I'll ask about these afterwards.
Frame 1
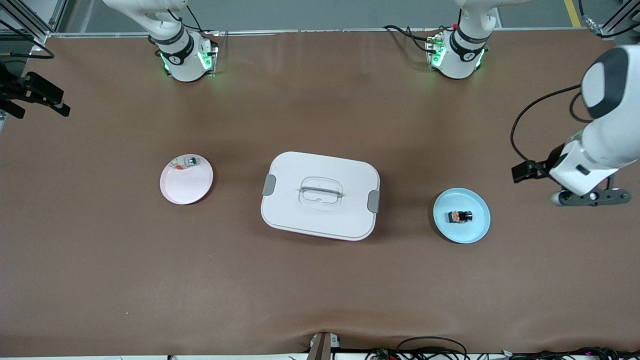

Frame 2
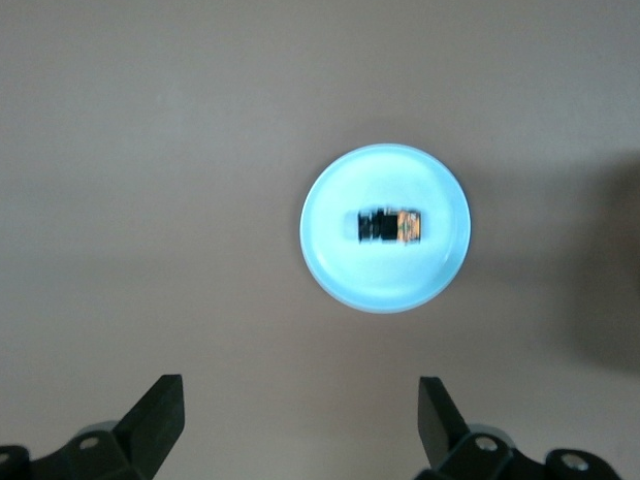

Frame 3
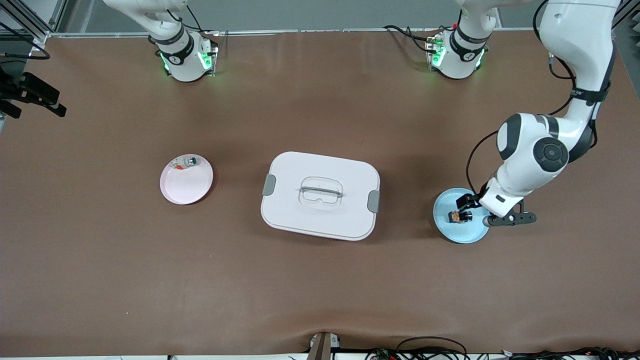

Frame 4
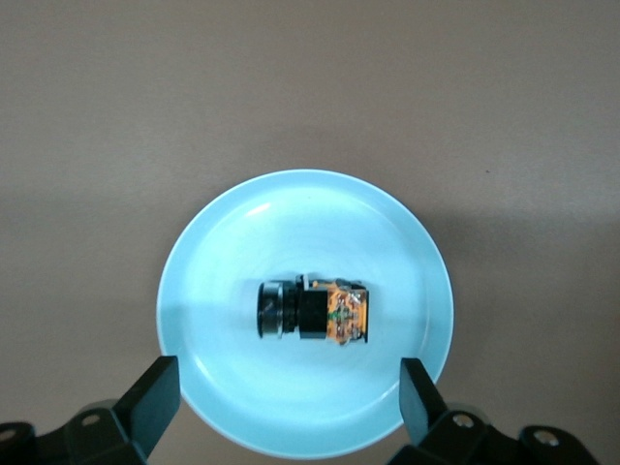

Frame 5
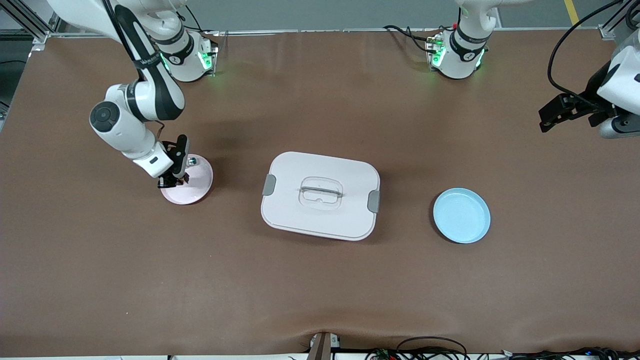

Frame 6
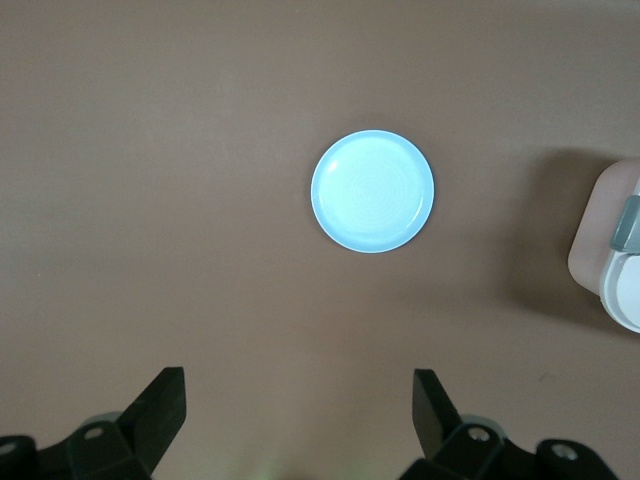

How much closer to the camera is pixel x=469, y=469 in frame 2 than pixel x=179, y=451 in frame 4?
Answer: 17.1 cm
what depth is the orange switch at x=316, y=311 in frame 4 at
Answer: 22.0 cm
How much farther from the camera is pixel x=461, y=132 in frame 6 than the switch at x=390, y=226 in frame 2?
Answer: 15.5 cm
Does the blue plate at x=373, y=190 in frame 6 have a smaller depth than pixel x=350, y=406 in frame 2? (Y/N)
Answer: N
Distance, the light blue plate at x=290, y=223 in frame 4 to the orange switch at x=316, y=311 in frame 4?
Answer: 5.8 cm
